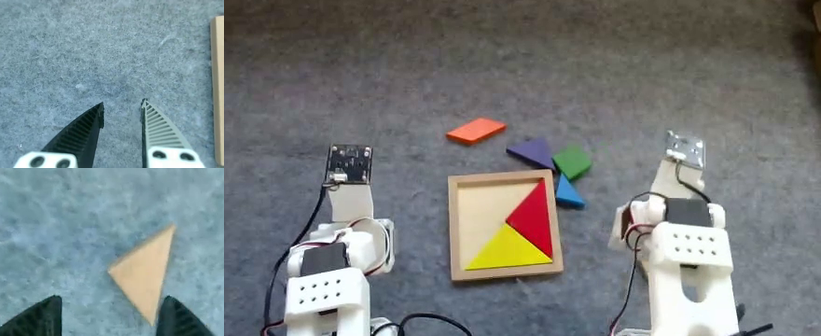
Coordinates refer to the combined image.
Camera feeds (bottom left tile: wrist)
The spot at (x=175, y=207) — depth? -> roughly 5.8 in
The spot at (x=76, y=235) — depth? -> roughly 5.9 in
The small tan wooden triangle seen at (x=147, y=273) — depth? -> roughly 5.9 in
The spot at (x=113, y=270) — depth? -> roughly 5.9 in
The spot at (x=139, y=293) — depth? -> roughly 6.0 in
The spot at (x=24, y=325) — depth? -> roughly 4.1 in
